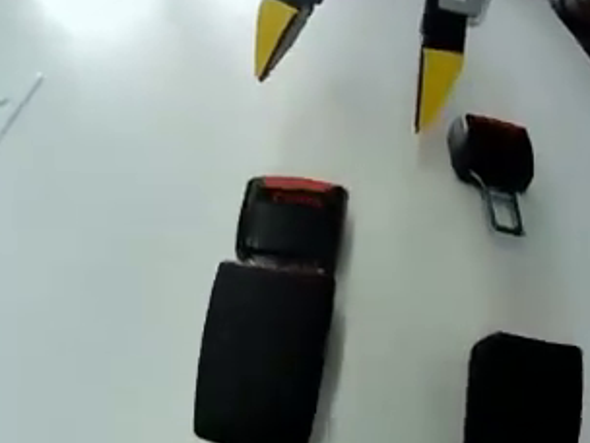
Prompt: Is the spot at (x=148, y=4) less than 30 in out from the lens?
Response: yes

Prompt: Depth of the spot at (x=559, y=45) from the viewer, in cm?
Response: Estimated at 36.6 cm.

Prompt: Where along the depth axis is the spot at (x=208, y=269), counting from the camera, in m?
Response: Roughly 0.199 m from the viewpoint.

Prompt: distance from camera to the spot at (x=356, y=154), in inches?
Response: Estimated at 9.6 in.

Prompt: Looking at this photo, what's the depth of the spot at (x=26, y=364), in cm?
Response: 16.7 cm or so.

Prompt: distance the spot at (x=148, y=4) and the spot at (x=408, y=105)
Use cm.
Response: They're about 32.0 cm apart.

